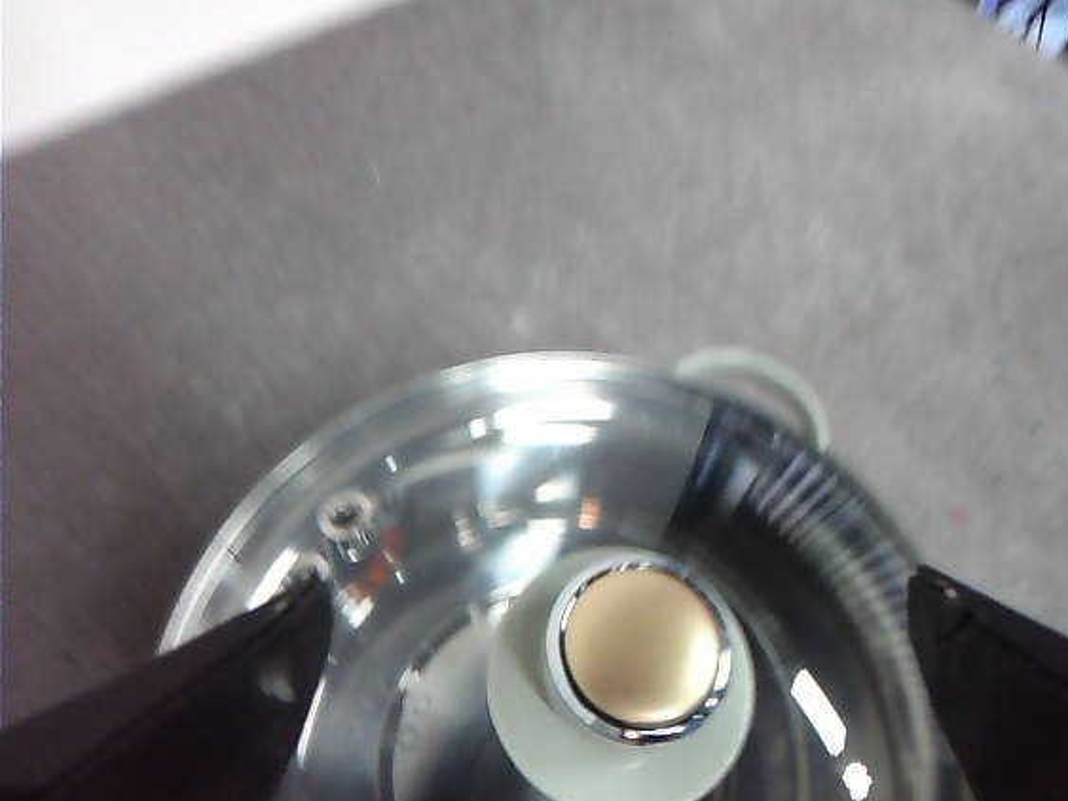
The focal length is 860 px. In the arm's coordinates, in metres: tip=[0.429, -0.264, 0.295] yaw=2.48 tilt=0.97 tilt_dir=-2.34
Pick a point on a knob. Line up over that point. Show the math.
Knob: pixel (644, 651)
Going straight down, the gripper lands at: (566, 763)
Error right in the image ~ 0.016 m
Error up in the image ~ 0.020 m
Image right, in the arm's axes = (cos(yaw), sin(yaw)) = (cos(2.48), sin(2.48)) = (-0.789, 0.614)
Image up, in the arm's axes = (-sin(yaw), cos(yaw)) = (-0.614, -0.789)
Move = error right * image right + error up * image up = 0.016 * (-0.789, 0.614) + 0.020 * (-0.614, -0.789) = (-0.025, -0.006) m
New position = tip + move = (0.429, -0.264) + (-0.025, -0.006) = (0.404, -0.270) m
Distance to move = sqrt((-0.025)**2 + (-0.006)**2) = 0.026 m
Already lined up (within 0.02 m)? 0.026 >= 0.02, so no
